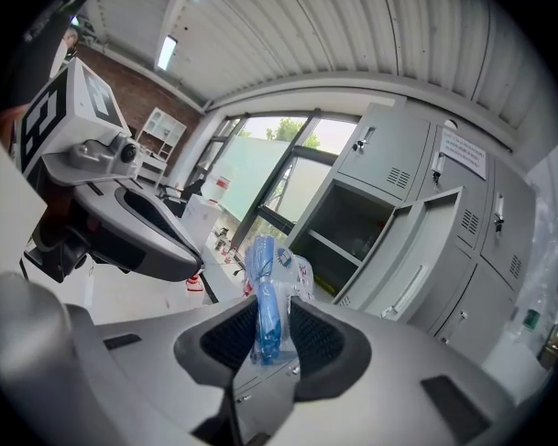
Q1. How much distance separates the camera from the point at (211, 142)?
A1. It's roughly 294.4 cm from the lens.

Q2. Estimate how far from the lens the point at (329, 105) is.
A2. Roughly 134.4 cm from the viewpoint.

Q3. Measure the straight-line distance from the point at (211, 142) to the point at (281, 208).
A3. They're about 283.3 cm apart.

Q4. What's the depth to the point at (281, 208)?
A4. Maybe 159.5 cm.

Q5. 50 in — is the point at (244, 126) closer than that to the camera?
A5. No

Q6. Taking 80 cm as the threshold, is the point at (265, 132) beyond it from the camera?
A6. Yes

